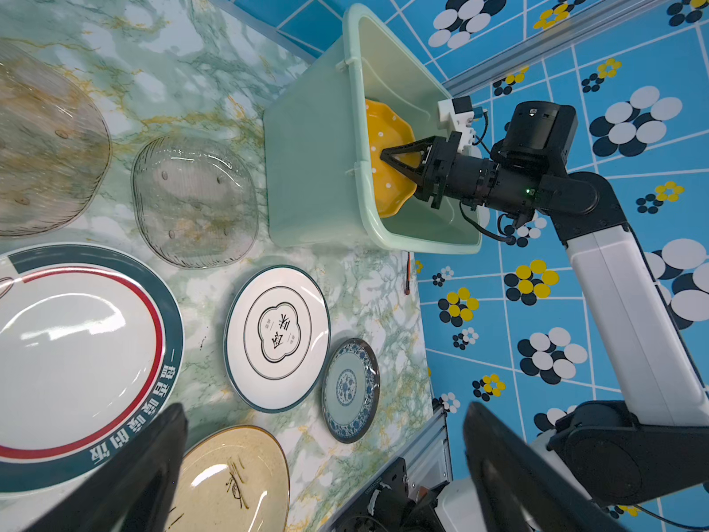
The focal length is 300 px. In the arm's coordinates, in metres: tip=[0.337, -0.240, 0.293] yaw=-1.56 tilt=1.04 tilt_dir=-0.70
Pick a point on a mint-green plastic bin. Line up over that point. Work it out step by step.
Mint-green plastic bin: at (321, 200)
Going straight down, the gripper lands at: (97, 361)
Gap right in the image ~ 0.155 m
Gap up in the image ~ 0.157 m
Image right, in the arm's axes = (cos(yaw), sin(yaw)) = (cos(-1.56), sin(-1.56)) = (0.011, -1.000)
Image up, in the arm's axes = (-sin(yaw), cos(yaw)) = (1.000, 0.011)
Move = gap right * image right + gap up * image up = 0.155 * (0.011, -1.000) + 0.157 * (1.000, 0.011) = (0.159, -0.153) m
Target = tip + move = (0.337, -0.240) + (0.159, -0.153) = (0.496, -0.393) m
Length of the move = sqrt(0.159**2 + (-0.153)**2) = 0.221 m
Already lined up (within 0.02 m)? 0.221 >= 0.02, so no
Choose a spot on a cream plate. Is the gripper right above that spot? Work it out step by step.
Cream plate: at (232, 492)
Going straight down, the gripper lands at: (97, 361)
Gap right in the image ~ 0.151 m
Gap up in the image ~ -0.146 m
Image right, in the arm's axes = (cos(yaw), sin(yaw)) = (cos(-1.56), sin(-1.56)) = (0.011, -1.000)
Image up, in the arm's axes = (-sin(yaw), cos(yaw)) = (1.000, 0.011)
Move = gap right * image right + gap up * image up = 0.151 * (0.011, -1.000) + (-0.146) * (1.000, 0.011) = (-0.144, -0.153) m
Target = tip + move = (0.337, -0.240) + (-0.144, -0.153) = (0.193, -0.393) m
Length of the move = sqrt((-0.144)**2 + (-0.153)**2) = 0.210 m
Lined up (within 0.02 m)? 0.210 >= 0.02, so no
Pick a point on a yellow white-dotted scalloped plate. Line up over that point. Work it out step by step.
Yellow white-dotted scalloped plate: at (389, 130)
Going straight down, the gripper lands at: (97, 361)
Gap right in the image ~ 0.293 m
Gap up in the image ~ 0.303 m
Image right, in the arm's axes = (cos(yaw), sin(yaw)) = (cos(-1.56), sin(-1.56)) = (0.011, -1.000)
Image up, in the arm's axes = (-sin(yaw), cos(yaw)) = (1.000, 0.011)
Move = gap right * image right + gap up * image up = 0.293 * (0.011, -1.000) + 0.303 * (1.000, 0.011) = (0.306, -0.290) m
Target = tip + move = (0.337, -0.240) + (0.306, -0.290) = (0.643, -0.530) m
Length of the move = sqrt(0.306**2 + (-0.290)**2) = 0.422 m
Already lined up (within 0.02 m)? 0.422 >= 0.02, so no
